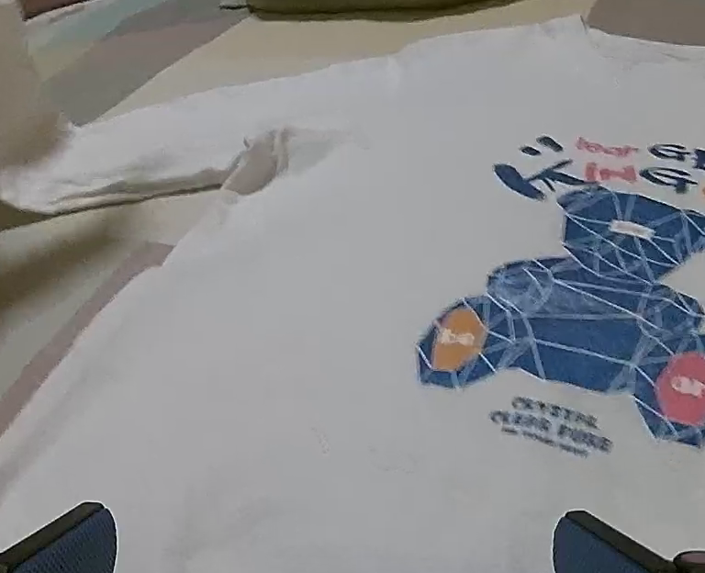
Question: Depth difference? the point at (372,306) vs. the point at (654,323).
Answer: 43 mm.

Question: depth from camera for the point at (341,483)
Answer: 199 mm.

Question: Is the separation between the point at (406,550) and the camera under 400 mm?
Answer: Yes.

